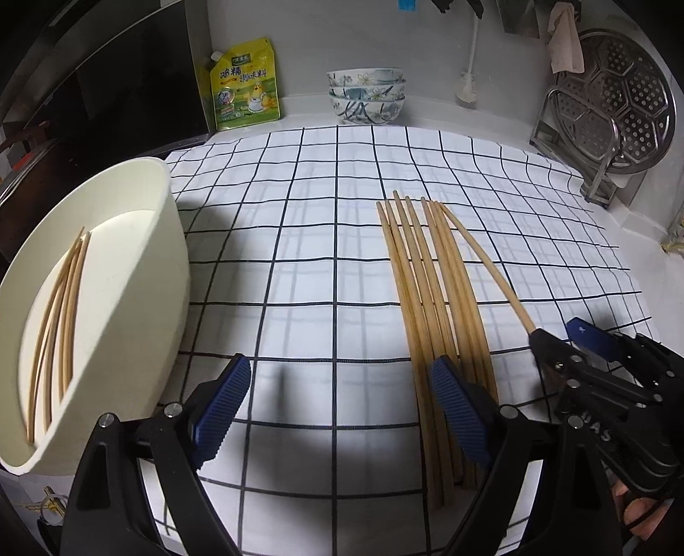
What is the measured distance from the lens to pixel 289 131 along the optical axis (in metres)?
0.31

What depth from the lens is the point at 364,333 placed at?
6.24 inches

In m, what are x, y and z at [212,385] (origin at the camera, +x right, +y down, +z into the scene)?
(-0.048, 0.037, 0.084)

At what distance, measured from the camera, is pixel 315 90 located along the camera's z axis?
1.262 ft

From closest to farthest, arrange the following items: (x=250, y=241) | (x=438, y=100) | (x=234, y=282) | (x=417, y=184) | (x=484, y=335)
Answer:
(x=484, y=335)
(x=234, y=282)
(x=250, y=241)
(x=417, y=184)
(x=438, y=100)

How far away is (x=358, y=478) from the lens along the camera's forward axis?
107mm

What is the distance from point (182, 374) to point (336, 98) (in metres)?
0.38

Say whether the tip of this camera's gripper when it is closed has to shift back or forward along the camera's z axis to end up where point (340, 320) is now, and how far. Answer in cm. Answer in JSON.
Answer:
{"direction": "forward", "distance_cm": 3.4}

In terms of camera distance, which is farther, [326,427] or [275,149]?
[275,149]

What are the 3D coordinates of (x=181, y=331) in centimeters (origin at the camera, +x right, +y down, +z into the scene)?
(-10.2, 2.8, 14.2)

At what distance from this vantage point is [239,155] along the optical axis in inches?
11.75

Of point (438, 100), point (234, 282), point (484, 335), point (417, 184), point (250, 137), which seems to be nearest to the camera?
point (484, 335)

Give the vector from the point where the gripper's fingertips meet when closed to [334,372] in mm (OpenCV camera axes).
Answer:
(-4, 14, 13)

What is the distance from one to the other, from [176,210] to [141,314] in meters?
0.09

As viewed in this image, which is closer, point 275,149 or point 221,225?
point 221,225

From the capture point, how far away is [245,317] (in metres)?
0.17

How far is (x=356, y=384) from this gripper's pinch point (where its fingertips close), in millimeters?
23

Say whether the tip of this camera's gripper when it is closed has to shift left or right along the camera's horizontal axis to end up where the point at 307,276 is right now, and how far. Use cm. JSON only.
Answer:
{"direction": "left", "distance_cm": 2.4}

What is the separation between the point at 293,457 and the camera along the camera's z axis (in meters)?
0.11

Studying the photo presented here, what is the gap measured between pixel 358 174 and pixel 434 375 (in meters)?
0.23

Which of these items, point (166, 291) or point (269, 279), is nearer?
point (166, 291)

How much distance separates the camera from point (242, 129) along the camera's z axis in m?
0.39

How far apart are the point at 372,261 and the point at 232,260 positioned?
109mm

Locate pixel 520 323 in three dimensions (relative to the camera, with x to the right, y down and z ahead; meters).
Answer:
(0.132, 0.027, 0.159)

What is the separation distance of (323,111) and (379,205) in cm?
31.8

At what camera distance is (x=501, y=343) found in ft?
0.50

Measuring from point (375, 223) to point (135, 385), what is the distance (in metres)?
0.21
